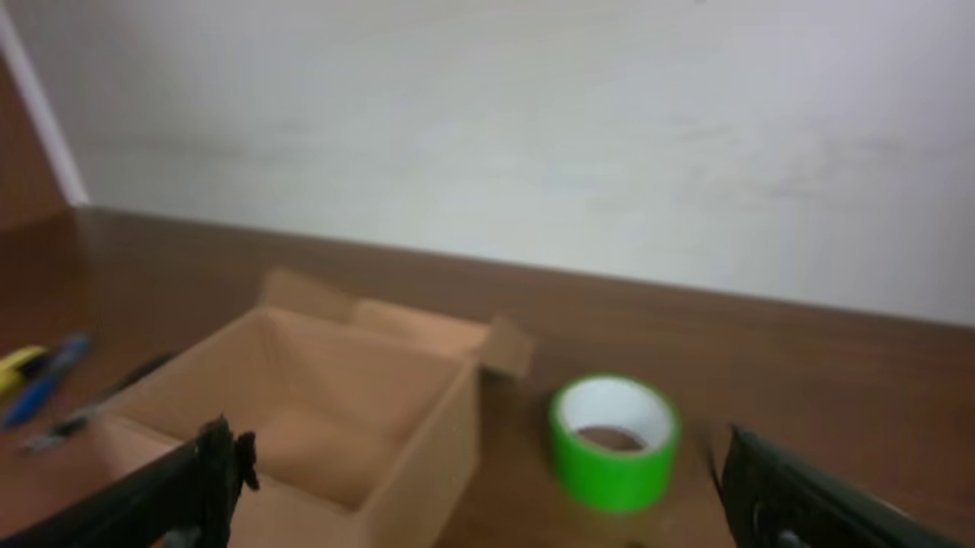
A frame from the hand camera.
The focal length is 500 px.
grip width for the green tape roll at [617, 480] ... 3.3 in
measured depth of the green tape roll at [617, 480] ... 12.9 in
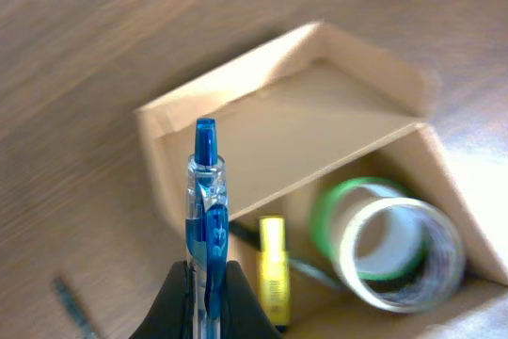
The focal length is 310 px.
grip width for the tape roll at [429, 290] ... 3.8 in
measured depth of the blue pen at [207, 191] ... 3.2 in
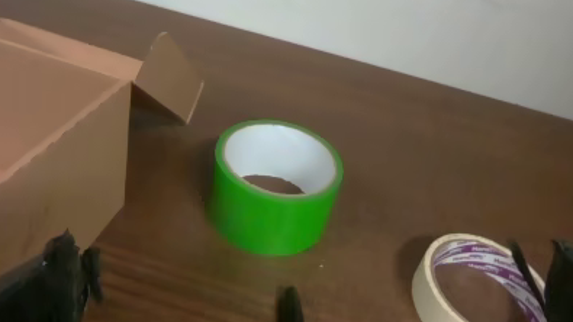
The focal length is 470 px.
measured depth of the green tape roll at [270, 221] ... 11.6 in
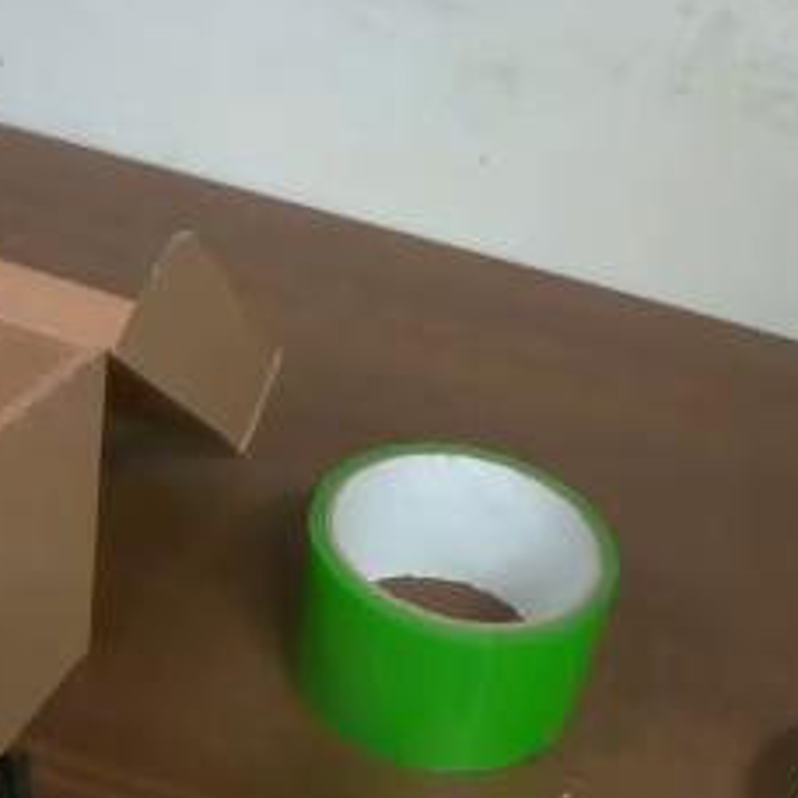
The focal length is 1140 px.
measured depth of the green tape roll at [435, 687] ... 11.6 in
